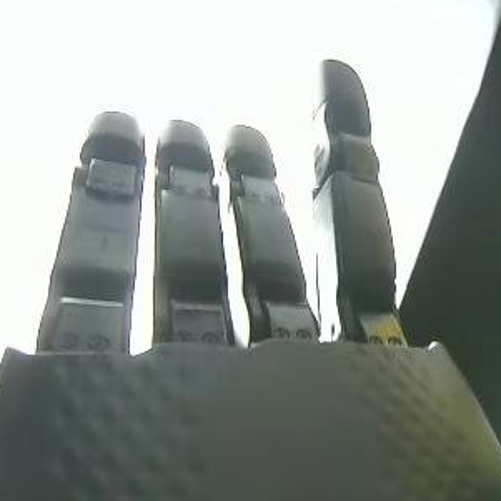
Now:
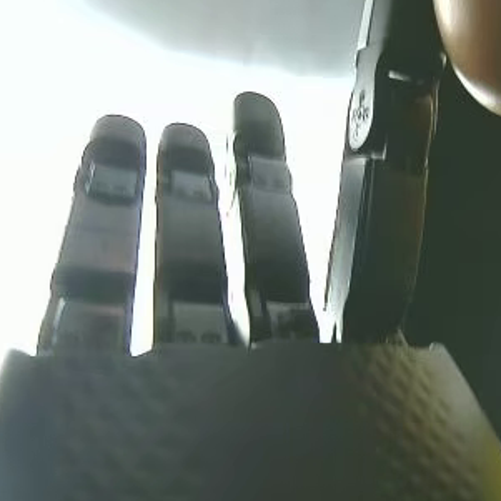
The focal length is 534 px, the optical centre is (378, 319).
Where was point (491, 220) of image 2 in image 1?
out of view
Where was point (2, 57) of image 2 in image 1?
out of view
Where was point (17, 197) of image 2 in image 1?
[154, 54]
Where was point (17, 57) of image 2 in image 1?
out of view
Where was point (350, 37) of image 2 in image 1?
out of view
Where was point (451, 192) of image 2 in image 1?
out of view
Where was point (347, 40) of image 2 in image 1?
out of view
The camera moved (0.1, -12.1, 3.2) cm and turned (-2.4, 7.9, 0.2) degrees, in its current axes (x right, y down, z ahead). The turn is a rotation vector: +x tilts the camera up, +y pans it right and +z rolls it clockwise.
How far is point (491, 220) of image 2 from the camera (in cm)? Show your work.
Match in image 1: out of view, so can't triangulate
Estimated depth ≈ 71.5 cm
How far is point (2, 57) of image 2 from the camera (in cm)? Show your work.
Match in image 1: out of view, so can't triangulate
Estimated depth ≈ 24.1 cm
